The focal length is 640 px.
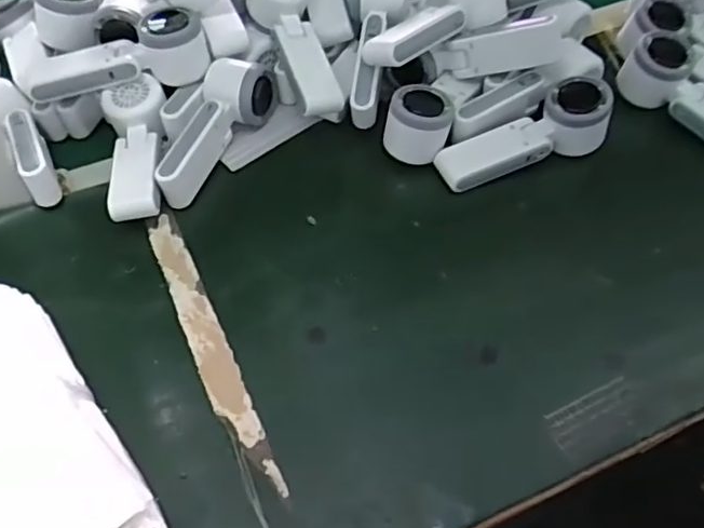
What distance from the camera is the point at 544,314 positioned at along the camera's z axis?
1.626 ft

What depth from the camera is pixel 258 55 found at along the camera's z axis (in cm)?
64.6

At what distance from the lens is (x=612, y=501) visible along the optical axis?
0.92 meters

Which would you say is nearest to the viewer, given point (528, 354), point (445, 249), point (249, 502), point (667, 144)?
point (249, 502)

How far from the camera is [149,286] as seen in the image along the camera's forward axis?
0.52 metres

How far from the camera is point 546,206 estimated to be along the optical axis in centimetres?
58.1

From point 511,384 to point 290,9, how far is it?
40.7 centimetres

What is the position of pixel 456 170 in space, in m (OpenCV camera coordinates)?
(0.093, -0.084, 0.577)

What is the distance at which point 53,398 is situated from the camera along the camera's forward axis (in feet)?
1.41

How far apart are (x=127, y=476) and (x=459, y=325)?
26.1 cm

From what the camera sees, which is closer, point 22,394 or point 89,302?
point 22,394

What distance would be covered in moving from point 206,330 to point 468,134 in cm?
29.9

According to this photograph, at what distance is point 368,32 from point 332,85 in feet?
0.19

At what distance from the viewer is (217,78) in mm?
611

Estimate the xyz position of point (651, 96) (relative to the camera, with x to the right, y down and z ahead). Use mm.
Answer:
(293, -164, 634)

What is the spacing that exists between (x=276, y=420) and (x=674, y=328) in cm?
30.3

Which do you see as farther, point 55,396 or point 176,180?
point 176,180

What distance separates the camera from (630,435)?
1.463ft

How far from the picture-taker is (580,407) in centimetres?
46.1

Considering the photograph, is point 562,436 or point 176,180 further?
point 176,180

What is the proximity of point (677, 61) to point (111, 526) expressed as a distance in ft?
2.01

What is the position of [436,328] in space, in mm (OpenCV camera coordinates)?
(66, 51, 498)

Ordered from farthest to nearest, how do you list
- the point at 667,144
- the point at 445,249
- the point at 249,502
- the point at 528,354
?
1. the point at 667,144
2. the point at 445,249
3. the point at 528,354
4. the point at 249,502
